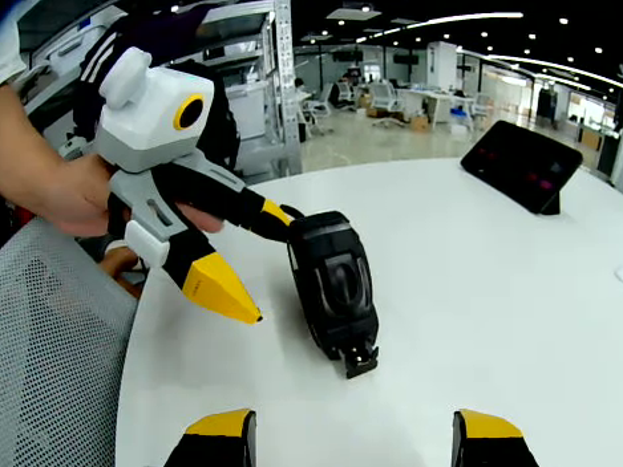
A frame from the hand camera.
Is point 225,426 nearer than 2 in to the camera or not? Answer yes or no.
No.

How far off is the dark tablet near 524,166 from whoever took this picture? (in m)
0.378 m.

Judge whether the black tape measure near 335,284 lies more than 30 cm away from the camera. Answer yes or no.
No.

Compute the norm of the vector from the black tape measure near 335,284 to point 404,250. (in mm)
147 mm.

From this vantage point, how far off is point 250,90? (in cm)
104.3 cm.

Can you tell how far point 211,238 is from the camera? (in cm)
37.6 cm.

